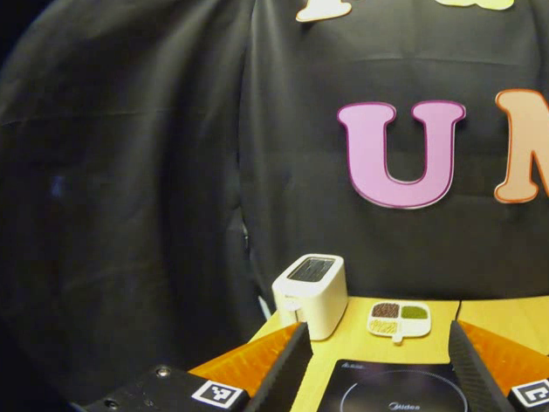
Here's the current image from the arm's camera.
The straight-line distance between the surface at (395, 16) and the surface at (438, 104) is 30.2 cm.
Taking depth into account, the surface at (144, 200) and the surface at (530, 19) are 103.4 cm apart.
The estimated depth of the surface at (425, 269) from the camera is 62.1 cm.
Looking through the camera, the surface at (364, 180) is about 64.6 cm away.
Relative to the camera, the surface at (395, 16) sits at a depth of 50.0 cm.
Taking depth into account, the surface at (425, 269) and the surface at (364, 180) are 30.9 cm apart.
